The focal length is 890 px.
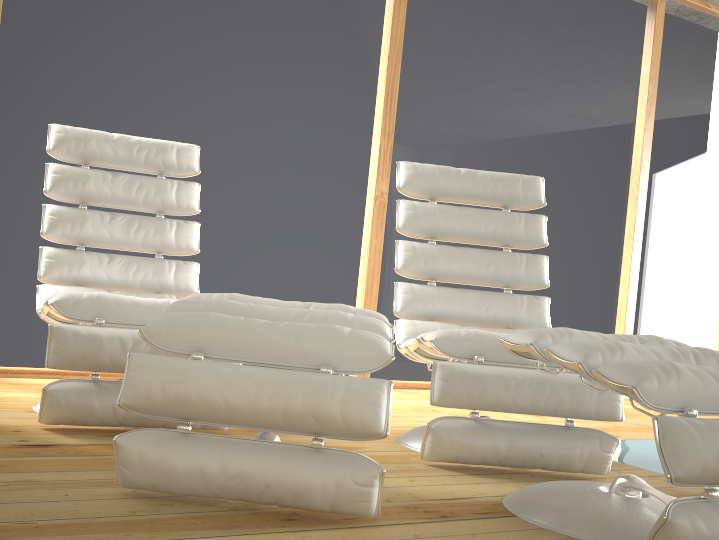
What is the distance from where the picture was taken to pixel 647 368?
71.7 inches

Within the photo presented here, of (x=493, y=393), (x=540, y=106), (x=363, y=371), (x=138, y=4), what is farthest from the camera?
(x=540, y=106)

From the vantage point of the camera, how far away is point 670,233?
18.3 feet

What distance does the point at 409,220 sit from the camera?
3.20 meters

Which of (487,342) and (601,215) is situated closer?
(487,342)

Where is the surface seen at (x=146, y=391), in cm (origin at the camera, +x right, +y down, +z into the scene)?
(-44, 25, 180)

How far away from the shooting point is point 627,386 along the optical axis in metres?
1.78

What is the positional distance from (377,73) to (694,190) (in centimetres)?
247

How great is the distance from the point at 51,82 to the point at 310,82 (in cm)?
120

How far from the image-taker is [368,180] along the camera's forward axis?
431cm

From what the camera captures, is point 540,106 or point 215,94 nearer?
point 215,94

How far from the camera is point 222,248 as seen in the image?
3.89 m

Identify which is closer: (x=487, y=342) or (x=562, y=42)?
(x=487, y=342)

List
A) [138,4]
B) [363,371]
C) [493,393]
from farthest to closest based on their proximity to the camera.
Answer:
1. [138,4]
2. [493,393]
3. [363,371]

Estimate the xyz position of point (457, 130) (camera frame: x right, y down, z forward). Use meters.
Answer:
(0.50, -0.72, 4.61)

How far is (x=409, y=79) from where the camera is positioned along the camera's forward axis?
4.43 m

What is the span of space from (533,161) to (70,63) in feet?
8.38

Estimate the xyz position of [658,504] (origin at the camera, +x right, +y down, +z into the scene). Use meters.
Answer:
(0.68, 0.53, 2.06)

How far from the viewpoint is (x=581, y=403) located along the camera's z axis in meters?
2.52

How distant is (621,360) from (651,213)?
3750mm

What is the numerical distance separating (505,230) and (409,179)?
39 centimetres

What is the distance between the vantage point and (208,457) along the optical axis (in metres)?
1.80

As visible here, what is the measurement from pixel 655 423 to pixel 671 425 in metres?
0.03
